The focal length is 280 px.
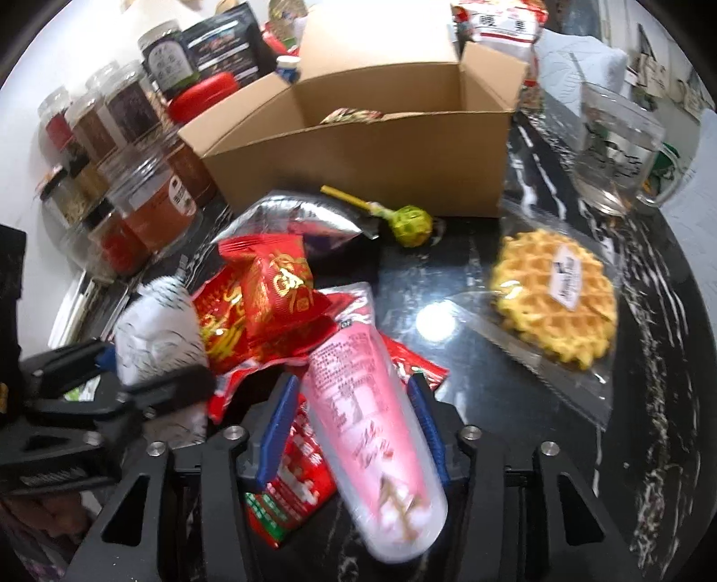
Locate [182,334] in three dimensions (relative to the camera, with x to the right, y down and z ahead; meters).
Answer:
(-0.076, 0.013, 0.106)

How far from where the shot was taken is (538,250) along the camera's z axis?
0.128 meters

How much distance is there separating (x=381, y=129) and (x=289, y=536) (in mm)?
234

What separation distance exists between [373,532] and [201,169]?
401 millimetres

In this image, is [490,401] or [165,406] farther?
[490,401]

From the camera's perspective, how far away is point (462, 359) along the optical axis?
138 mm

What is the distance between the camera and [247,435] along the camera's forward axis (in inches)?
2.91

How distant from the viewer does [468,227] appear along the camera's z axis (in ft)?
0.617

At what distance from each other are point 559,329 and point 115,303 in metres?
0.404

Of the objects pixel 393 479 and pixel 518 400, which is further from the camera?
pixel 518 400

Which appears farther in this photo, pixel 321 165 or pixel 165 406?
pixel 321 165

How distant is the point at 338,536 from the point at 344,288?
145 millimetres

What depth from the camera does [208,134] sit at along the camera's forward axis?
19.0 centimetres

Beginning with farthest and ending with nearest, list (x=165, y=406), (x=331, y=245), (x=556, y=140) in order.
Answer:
(x=556, y=140) > (x=331, y=245) > (x=165, y=406)

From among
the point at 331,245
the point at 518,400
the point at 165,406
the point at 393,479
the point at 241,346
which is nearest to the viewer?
the point at 393,479

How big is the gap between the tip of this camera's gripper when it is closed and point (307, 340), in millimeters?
34

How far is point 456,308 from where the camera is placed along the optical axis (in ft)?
0.504

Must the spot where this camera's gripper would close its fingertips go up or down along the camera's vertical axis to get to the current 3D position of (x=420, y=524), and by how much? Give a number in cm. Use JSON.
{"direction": "down", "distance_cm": 2.5}

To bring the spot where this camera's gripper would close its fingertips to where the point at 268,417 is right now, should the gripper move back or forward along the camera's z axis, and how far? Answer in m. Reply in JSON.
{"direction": "back", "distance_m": 0.045}

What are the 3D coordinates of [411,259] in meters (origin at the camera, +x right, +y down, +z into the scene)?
(0.040, -0.031, 0.182)

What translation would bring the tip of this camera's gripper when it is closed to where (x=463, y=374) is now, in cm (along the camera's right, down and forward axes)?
(5.6, 0.0, 0.4)

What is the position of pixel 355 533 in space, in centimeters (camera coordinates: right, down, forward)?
(0.1, 11.0, 10.0)

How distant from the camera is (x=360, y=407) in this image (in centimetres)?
9.6

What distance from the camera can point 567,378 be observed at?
0.098m

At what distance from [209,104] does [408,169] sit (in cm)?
27.6

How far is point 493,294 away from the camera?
0.429 ft

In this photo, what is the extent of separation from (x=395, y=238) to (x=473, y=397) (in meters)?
0.123
